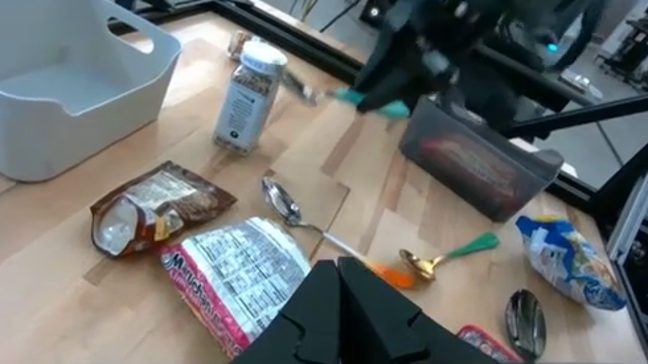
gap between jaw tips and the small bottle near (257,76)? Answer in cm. 32.9 cm
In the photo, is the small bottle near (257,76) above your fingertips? Yes
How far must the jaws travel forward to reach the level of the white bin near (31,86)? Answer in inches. 12.9 in
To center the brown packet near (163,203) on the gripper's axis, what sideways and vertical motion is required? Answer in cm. Left 11.7 cm; down 6.3 cm
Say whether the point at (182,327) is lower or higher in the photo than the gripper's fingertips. Lower
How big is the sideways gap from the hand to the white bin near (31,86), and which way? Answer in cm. Left 26.8 cm
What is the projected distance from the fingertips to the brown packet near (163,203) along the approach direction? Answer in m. 0.226 m
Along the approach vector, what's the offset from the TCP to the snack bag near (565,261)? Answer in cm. 29.1 cm
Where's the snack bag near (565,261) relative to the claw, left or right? Right
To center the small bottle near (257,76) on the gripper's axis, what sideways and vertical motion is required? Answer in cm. Left 4.7 cm; up 2.8 cm
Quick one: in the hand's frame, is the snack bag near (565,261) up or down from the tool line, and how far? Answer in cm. Down 15.0 cm
